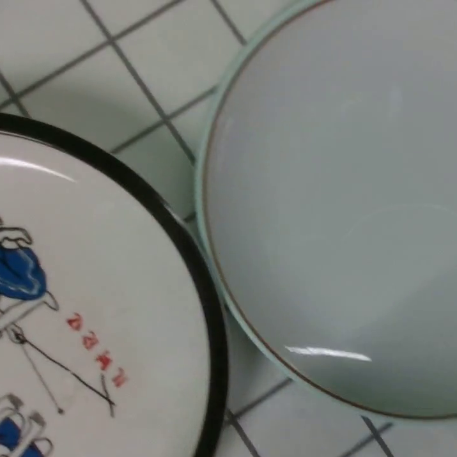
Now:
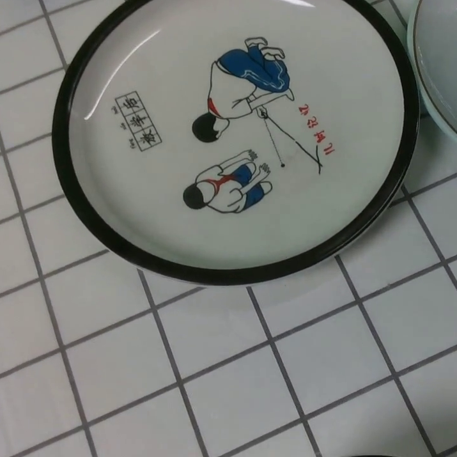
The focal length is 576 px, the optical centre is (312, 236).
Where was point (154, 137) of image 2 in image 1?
out of view
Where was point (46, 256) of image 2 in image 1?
out of view
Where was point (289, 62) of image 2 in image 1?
[39, 249]
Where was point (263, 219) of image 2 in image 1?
out of view
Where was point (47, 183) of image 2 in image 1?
out of view
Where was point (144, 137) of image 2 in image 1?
out of view
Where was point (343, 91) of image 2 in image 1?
[128, 289]
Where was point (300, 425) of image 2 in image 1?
out of view
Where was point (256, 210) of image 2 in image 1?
out of view
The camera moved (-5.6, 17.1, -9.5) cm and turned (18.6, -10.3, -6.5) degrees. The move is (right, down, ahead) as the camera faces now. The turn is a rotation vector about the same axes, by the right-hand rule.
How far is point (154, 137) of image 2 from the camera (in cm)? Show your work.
In image 1: out of view, so can't triangulate
Depth by eye ≈ 31.7 cm
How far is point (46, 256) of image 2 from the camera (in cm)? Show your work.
In image 1: out of view, so can't triangulate
Depth by eye ≈ 30.3 cm
